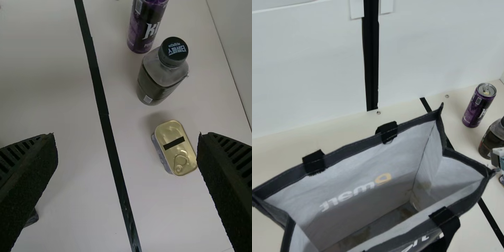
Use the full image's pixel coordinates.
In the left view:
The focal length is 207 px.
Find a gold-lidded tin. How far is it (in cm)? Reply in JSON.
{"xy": [176, 148], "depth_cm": 37.7}
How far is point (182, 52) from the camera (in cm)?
28.4
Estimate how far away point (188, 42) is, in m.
0.486
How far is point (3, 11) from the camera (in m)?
0.429
